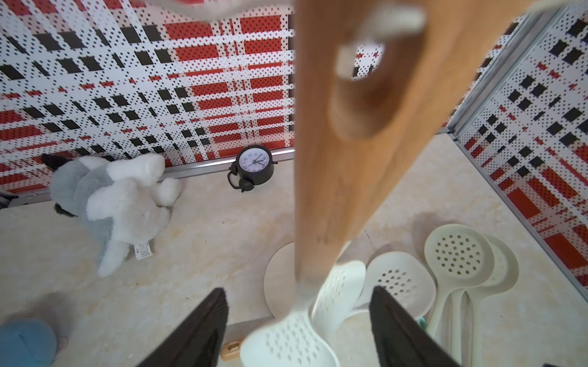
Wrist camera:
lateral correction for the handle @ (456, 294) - Right
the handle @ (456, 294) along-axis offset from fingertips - 17.7 centimetres
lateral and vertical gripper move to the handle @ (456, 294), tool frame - 28.1 centimetres right and 24.4 centimetres down
